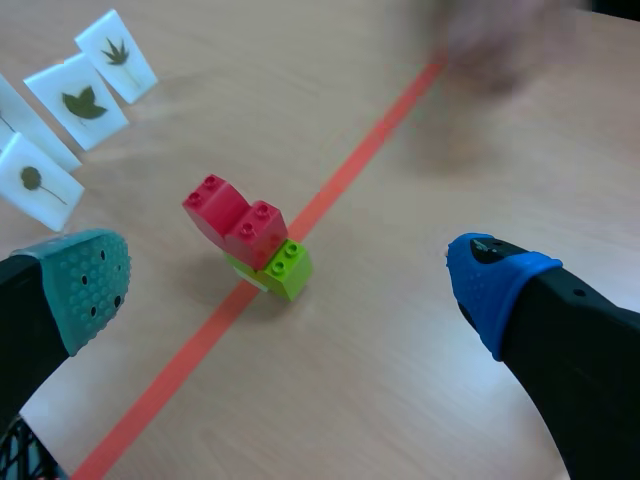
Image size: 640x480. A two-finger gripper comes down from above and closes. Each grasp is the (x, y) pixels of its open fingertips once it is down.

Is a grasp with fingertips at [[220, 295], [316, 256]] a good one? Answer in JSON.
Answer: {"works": false, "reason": "slips"}

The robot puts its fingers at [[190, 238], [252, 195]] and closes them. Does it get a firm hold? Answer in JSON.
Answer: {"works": true}

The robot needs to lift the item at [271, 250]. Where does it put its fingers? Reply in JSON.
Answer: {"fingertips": [[224, 259], [268, 198]]}

